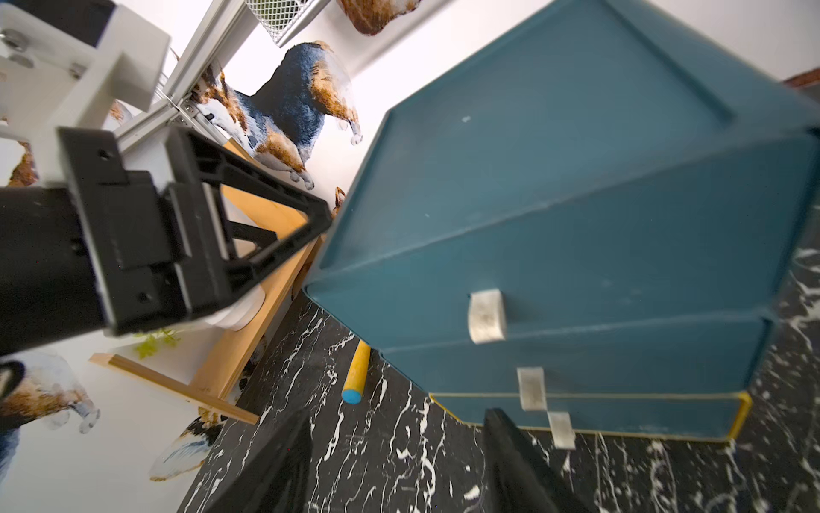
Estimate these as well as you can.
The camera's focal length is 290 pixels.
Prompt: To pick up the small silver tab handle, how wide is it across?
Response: 1.6 cm

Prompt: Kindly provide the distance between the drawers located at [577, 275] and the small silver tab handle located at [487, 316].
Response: 3.8 cm

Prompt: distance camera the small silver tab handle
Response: 12.2 cm

